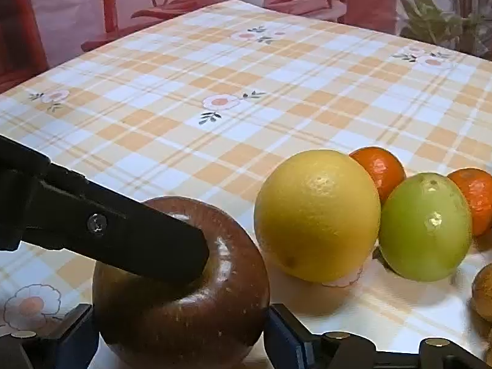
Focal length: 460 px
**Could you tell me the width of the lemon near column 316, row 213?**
roughly 2.1 in

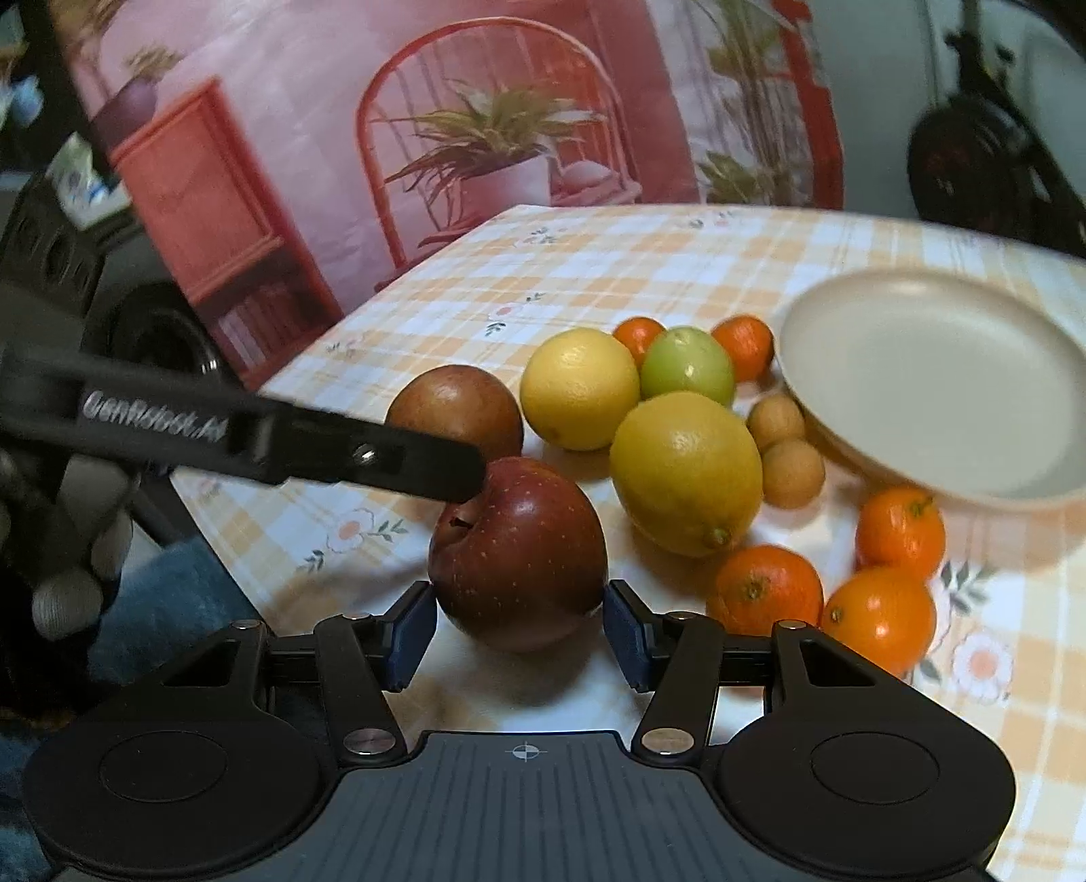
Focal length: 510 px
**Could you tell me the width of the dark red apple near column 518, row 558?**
roughly 2.0 in

